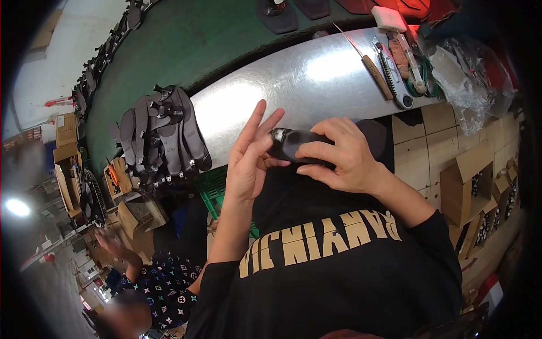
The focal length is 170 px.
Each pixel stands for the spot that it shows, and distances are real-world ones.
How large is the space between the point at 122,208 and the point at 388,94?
110.8 centimetres

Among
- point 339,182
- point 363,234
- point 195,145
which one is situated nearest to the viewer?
point 363,234

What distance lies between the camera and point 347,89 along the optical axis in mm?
288

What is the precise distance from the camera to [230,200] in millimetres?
259

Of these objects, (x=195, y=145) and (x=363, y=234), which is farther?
(x=195, y=145)

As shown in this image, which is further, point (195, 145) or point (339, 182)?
point (195, 145)

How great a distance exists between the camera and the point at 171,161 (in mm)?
409

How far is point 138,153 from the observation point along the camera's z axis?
0.40 meters

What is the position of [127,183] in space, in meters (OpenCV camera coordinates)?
(-0.589, 0.055, 0.553)

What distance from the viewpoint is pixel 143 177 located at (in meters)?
0.40

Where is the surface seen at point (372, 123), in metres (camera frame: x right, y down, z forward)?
(0.201, -0.089, 0.279)

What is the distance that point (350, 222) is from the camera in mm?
206

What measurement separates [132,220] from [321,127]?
2.883ft

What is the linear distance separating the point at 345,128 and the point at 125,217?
3.174ft

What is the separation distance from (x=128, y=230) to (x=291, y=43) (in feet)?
3.37

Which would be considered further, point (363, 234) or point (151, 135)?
point (151, 135)

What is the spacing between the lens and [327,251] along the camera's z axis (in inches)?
7.56

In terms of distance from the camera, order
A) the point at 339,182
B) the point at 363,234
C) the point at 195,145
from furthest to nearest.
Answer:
the point at 195,145, the point at 339,182, the point at 363,234

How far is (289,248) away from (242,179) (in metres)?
0.11

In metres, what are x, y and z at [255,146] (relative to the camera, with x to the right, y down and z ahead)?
(-0.016, -0.030, 0.226)

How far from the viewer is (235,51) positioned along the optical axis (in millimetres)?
344

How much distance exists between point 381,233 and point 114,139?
3.302 ft

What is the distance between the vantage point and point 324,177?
9.19 inches
